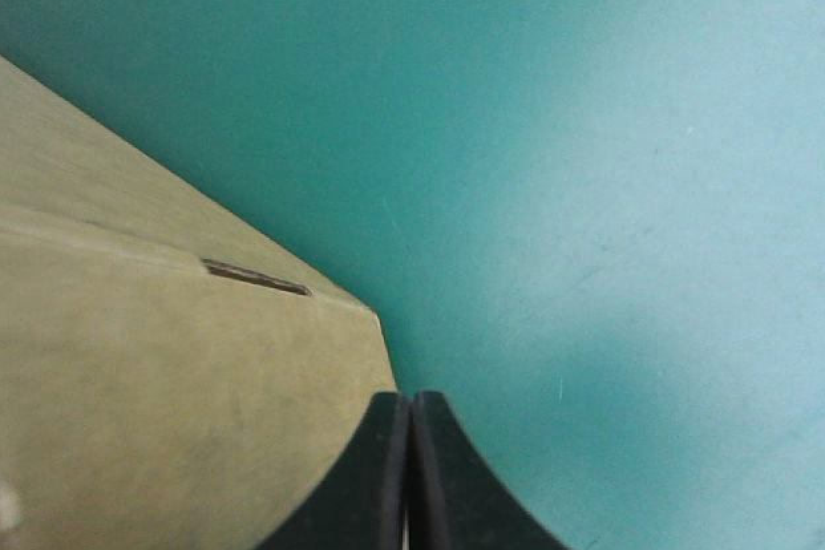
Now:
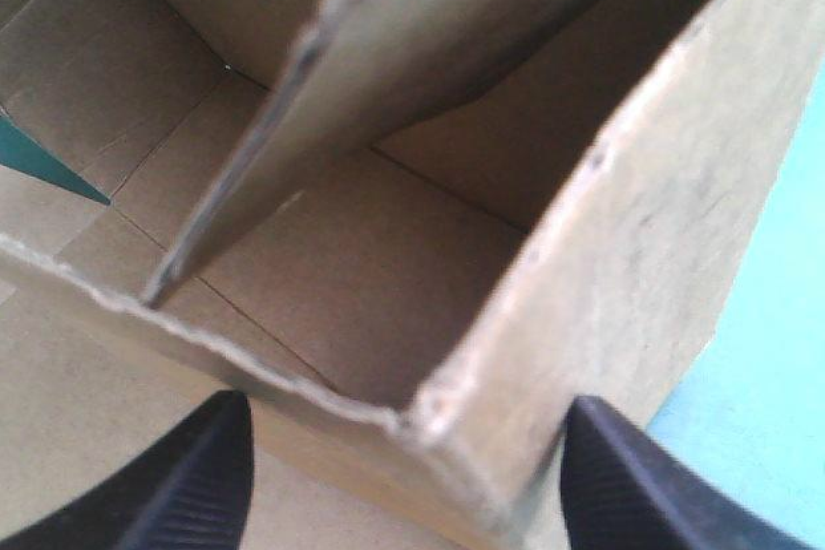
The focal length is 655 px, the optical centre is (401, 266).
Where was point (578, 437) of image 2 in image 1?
on the gripper
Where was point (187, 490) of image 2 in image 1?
on the gripper
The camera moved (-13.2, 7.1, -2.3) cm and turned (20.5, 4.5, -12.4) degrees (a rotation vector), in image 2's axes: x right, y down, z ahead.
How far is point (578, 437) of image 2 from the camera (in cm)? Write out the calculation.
In image 1: it moves with the camera, so can't triangulate
Depth by eye ≈ 11.0 cm
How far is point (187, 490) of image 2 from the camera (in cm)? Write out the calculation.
In image 1: it moves with the camera, so can't triangulate
Depth by eye ≈ 8.9 cm
